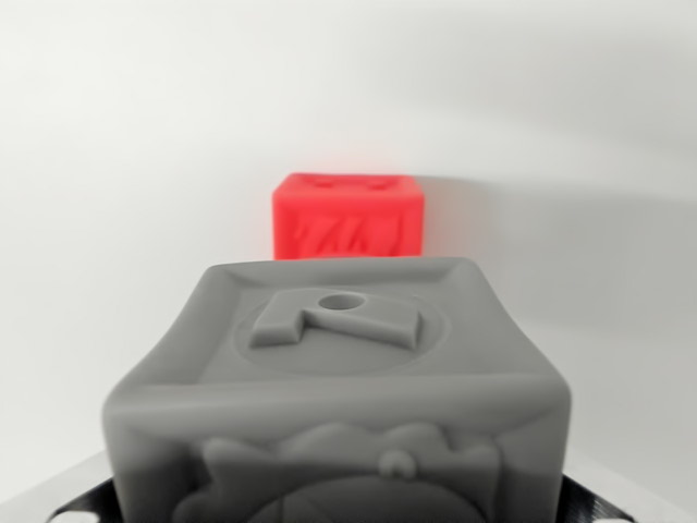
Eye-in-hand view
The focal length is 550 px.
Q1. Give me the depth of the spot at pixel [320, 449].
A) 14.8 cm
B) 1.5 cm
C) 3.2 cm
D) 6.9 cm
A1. D

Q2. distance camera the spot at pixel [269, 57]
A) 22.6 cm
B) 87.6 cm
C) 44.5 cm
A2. A

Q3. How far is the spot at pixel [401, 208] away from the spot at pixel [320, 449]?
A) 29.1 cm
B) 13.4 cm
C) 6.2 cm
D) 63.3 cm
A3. B

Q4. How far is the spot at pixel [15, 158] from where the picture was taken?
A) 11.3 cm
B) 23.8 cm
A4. B

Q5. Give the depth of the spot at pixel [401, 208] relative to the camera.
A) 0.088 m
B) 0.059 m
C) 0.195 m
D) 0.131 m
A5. C

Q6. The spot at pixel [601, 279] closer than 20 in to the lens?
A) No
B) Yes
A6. B

